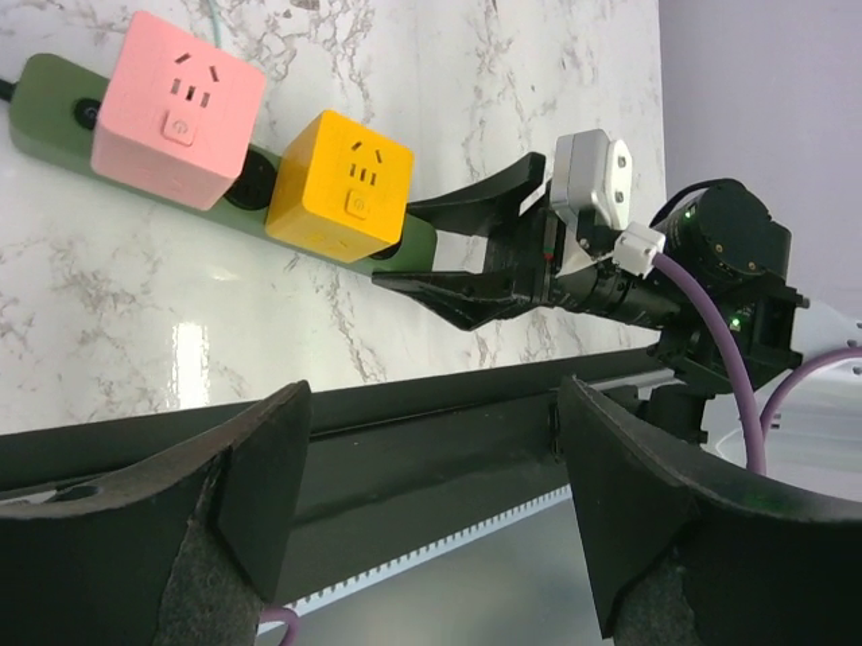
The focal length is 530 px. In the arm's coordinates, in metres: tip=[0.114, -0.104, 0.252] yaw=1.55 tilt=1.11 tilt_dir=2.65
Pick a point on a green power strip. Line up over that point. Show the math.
Green power strip: pixel (49, 111)
Where the gripper would land: (169, 369)
Gap right in the image ≈ -0.071 m
Gap up in the image ≈ 0.133 m
Image right, in the arm's axes = (cos(yaw), sin(yaw)) = (cos(1.55), sin(1.55)) = (0.021, 1.000)
Image up, in the arm's axes = (-sin(yaw), cos(yaw)) = (-1.000, 0.021)
Move = gap right * image right + gap up * image up = -0.071 * (0.021, 1.000) + 0.133 * (-1.000, 0.021) = (-0.134, -0.068) m
Goal = tip + move = (0.114, -0.104) + (-0.134, -0.068) = (-0.020, -0.172) m
Distance to move = sqrt((-0.134)^2 + (-0.068)^2) = 0.150 m
Lined up before moving (within 0.02 m)? 0.150 >= 0.02, so no
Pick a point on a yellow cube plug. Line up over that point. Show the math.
Yellow cube plug: pixel (342, 185)
Where the gripper would land: (169, 369)
Gap right in the image ≈ 0.048 m
Gap up in the image ≈ 0.098 m
Image right, in the arm's axes = (cos(yaw), sin(yaw)) = (cos(1.55), sin(1.55)) = (0.021, 1.000)
Image up, in the arm's axes = (-sin(yaw), cos(yaw)) = (-1.000, 0.021)
Move = gap right * image right + gap up * image up = 0.048 * (0.021, 1.000) + 0.098 * (-1.000, 0.021) = (-0.097, 0.050) m
Goal = tip + move = (0.114, -0.104) + (-0.097, 0.050) = (0.017, -0.054) m
Distance to move = sqrt((-0.097)^2 + 0.050^2) = 0.109 m
Lined up before moving (within 0.02 m)? 0.109 >= 0.02, so no
